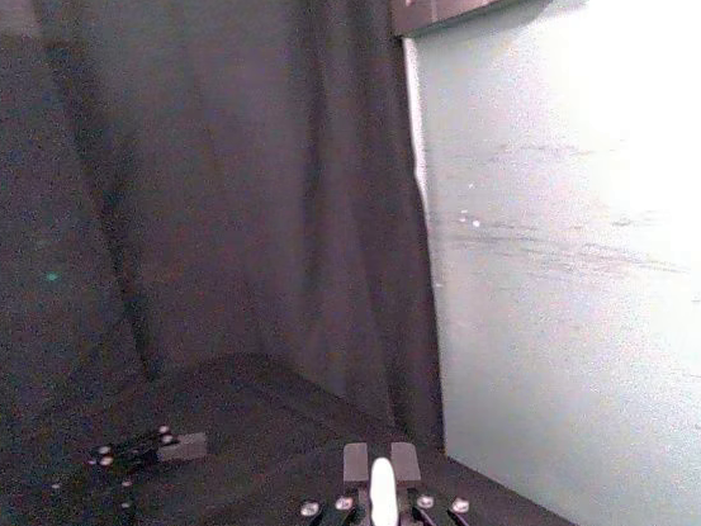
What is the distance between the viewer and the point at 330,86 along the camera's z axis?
2.621 ft

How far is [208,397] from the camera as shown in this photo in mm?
710

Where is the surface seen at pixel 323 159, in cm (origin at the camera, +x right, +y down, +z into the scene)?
(-4.3, -17.0, 82.2)

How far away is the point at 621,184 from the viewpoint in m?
0.611

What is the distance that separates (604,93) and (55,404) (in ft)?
2.785

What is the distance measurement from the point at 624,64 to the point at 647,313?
302mm

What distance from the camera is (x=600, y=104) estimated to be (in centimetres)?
61.1

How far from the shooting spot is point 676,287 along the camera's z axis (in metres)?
0.590

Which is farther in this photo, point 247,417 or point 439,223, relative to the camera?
point 439,223

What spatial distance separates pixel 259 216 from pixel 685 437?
67.0 cm

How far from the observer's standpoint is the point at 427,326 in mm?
868

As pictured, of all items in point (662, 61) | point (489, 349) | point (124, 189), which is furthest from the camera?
point (489, 349)

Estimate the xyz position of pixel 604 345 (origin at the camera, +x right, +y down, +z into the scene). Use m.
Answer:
(0.345, 0.112, 0.676)

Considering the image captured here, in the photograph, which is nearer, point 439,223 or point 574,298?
point 574,298

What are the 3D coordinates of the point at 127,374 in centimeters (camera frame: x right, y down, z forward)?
(-34.6, 17.3, 76.4)

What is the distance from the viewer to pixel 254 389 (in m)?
0.715

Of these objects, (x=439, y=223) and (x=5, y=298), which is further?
(x=439, y=223)

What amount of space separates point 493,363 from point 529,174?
320mm

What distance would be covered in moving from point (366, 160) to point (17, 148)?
1.624ft

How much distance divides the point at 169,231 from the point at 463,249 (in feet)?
1.539

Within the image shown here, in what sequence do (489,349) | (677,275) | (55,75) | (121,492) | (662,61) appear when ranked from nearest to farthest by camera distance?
(121,492) < (662,61) < (677,275) < (55,75) < (489,349)

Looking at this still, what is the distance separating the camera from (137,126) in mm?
705

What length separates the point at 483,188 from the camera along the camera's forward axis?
768 mm
